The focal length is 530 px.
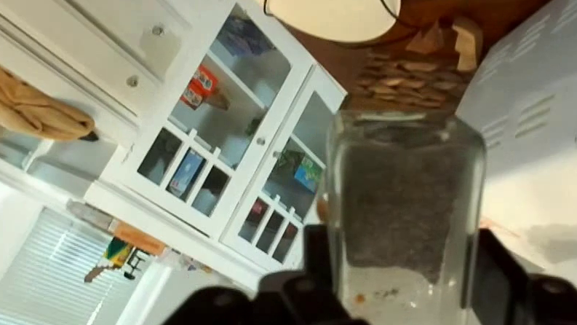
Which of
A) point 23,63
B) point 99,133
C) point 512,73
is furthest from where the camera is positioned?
point 99,133

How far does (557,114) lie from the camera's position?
336 mm

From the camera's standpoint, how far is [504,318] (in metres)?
0.136

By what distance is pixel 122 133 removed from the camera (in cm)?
170.8

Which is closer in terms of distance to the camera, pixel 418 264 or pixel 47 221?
pixel 418 264

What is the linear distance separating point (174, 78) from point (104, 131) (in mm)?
301

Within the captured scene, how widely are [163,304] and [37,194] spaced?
867 millimetres

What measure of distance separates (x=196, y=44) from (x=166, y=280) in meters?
1.136

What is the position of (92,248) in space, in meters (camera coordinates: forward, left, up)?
(2.245, 0.825, -0.365)

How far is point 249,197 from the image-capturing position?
2174 millimetres

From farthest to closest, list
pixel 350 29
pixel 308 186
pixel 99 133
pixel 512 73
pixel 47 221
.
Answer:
pixel 308 186, pixel 47 221, pixel 99 133, pixel 350 29, pixel 512 73

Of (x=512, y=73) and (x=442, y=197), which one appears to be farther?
(x=512, y=73)

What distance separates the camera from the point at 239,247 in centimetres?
215.0

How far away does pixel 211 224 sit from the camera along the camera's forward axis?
2047 millimetres

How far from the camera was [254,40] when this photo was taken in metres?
2.137

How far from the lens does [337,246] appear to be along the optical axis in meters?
0.145

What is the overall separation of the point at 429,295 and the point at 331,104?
2.355 metres

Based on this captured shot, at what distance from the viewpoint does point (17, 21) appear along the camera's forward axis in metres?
1.463

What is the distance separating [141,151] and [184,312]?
1.721 metres

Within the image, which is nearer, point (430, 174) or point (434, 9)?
point (430, 174)

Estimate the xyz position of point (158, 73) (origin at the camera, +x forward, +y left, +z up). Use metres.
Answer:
(1.781, 0.425, 0.289)

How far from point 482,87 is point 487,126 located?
0.074m

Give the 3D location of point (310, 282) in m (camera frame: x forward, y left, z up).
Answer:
(0.126, -0.005, -0.029)
